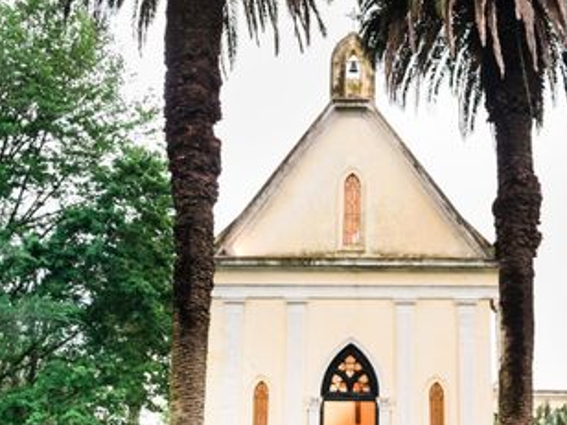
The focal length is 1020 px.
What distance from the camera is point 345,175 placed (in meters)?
28.6

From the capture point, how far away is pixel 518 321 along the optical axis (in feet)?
62.8

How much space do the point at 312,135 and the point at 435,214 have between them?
13.7 ft

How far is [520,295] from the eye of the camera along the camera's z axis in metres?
19.2

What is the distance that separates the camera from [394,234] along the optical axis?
92.0 feet

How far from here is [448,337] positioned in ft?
88.9

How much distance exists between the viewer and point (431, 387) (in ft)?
88.2

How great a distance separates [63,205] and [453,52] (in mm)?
13633

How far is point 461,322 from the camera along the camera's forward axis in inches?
1065

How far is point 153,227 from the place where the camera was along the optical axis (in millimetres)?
28666

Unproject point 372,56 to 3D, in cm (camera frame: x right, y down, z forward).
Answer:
(201, -353, 2288)

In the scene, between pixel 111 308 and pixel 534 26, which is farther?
pixel 111 308

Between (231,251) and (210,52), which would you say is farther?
(231,251)

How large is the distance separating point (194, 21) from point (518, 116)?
6.73 metres

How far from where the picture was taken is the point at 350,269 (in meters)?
27.5

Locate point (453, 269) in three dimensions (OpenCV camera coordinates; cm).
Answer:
(456, 153, 2724)

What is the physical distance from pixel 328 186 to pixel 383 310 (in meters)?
3.79

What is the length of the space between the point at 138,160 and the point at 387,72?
9018 mm

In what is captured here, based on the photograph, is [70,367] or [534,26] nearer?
[534,26]

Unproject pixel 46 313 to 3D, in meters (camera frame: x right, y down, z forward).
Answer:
(-2.11, 0.90, 9.40)

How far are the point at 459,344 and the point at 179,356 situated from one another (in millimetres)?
9934
